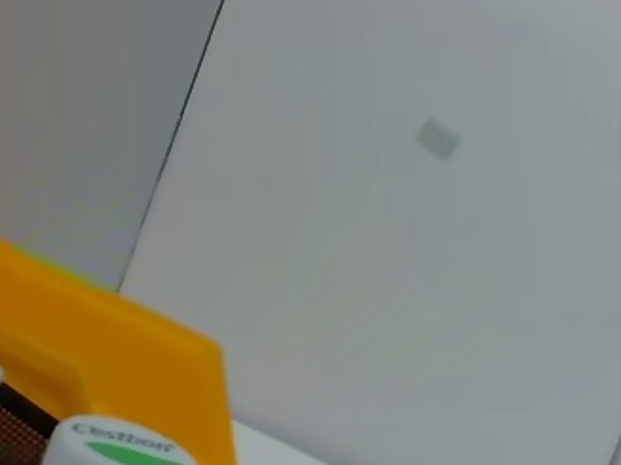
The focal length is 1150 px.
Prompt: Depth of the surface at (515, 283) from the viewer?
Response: I'd say 85.9 cm.

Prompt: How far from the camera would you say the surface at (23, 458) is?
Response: That's 44.1 cm.

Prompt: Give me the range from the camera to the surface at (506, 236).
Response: Depth: 86.0 cm.

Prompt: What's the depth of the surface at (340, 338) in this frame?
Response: Approximately 89.6 cm.

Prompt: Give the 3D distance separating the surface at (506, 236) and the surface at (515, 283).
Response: About 3.6 cm.

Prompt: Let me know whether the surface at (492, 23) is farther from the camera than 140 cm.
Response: no

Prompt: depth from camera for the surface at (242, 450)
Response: 84.4 cm, roughly.

